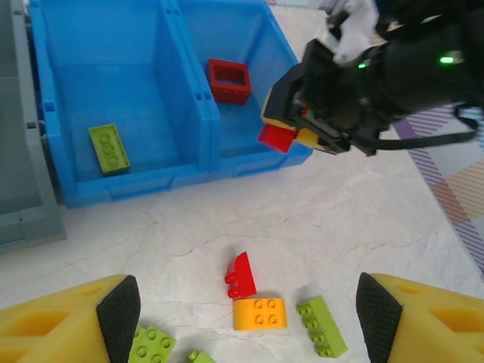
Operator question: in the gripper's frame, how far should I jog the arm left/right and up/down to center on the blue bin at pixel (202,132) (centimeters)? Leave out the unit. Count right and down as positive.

(-4.6, 3.5)

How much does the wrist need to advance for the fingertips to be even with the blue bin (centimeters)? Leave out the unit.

25.1

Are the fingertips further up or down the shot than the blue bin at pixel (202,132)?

down

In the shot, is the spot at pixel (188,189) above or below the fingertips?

above

